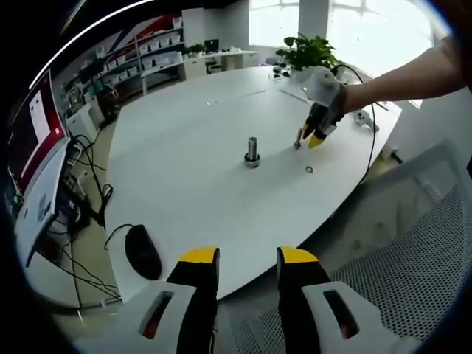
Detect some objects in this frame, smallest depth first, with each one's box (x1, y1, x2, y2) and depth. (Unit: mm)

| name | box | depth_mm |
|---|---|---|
| black computer mouse | [125, 225, 162, 280] | 211 |
| metal bolt | [248, 137, 257, 162] | 330 |
| metal nut | [244, 153, 260, 168] | 344 |
| white desk | [105, 67, 372, 302] | 375 |
| green potted plant | [183, 44, 206, 58] | 2271 |
| white desk | [141, 51, 258, 95] | 2685 |

